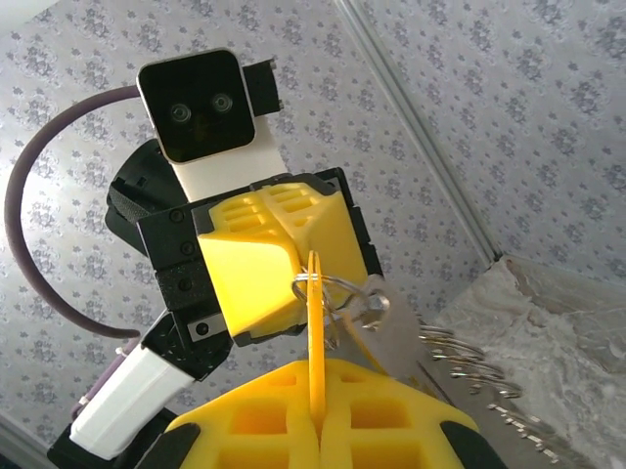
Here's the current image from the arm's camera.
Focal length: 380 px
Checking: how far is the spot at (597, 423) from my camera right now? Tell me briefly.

The distance from the camera to the spot at (597, 423) is 520 millimetres.

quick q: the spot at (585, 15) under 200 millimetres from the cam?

No

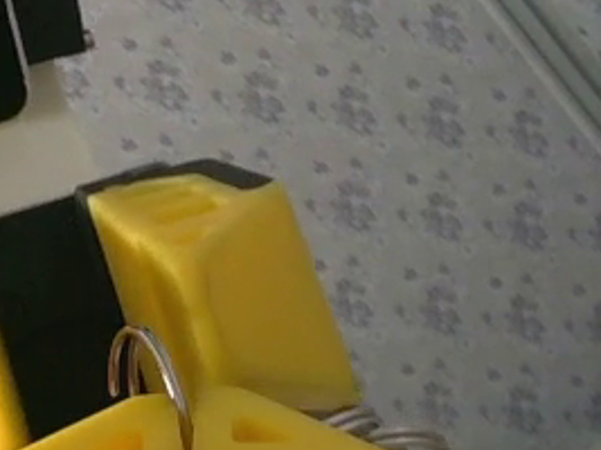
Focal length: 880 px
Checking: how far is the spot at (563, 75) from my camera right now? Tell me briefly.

The distance from the camera to the spot at (563, 75) is 841 millimetres.

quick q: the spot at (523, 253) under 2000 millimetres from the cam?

Yes

